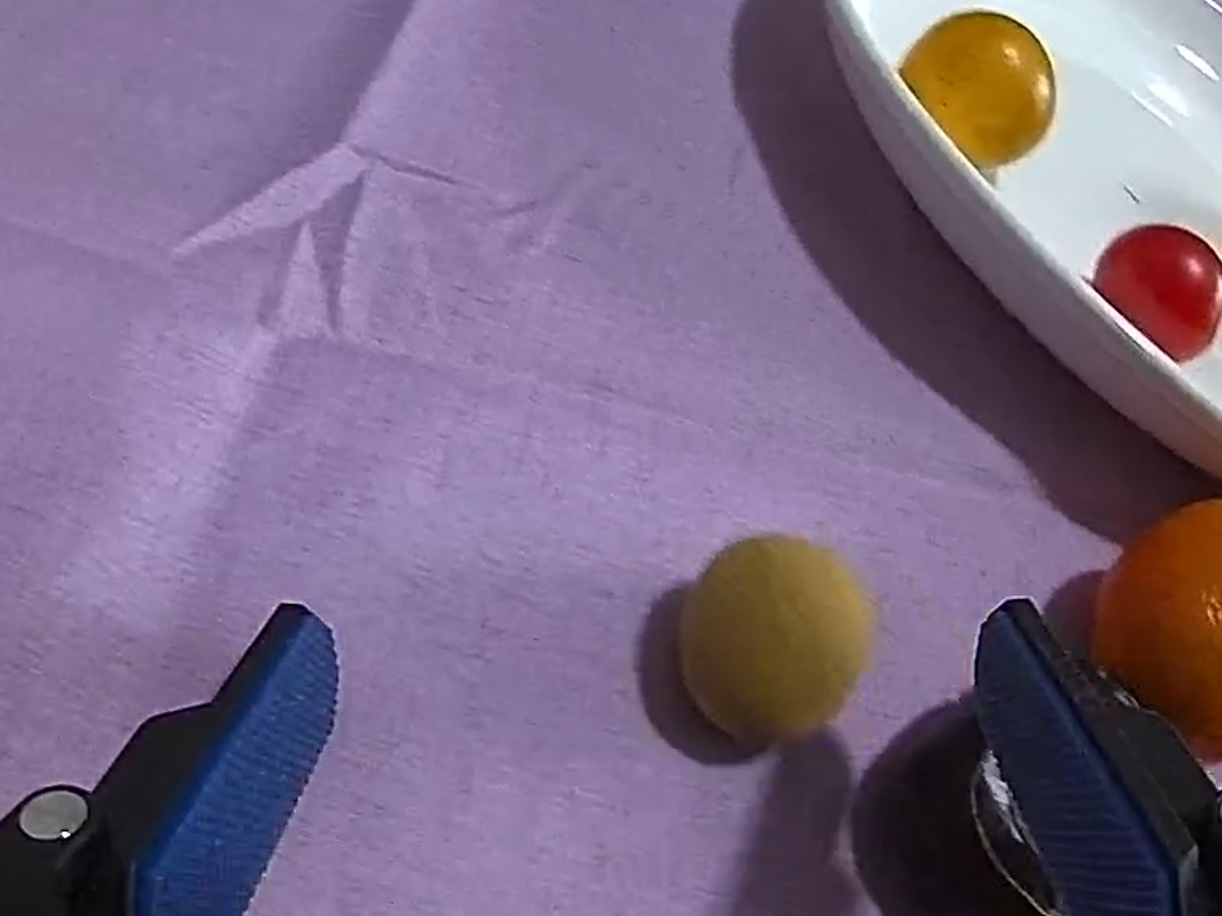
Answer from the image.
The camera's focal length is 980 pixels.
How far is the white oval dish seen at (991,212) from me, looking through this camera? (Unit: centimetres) From the viewpoint of this photo, the white oval dish seen at (991,212) is 17.3 centimetres away.
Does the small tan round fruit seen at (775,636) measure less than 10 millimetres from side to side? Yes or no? no
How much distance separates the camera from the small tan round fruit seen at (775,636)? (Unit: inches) Relative to the camera, the small tan round fruit seen at (775,636) sits at a depth of 5.0 inches.
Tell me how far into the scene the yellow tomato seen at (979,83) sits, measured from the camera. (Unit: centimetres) Relative to the camera, the yellow tomato seen at (979,83) sits at a depth of 20.6 centimetres.
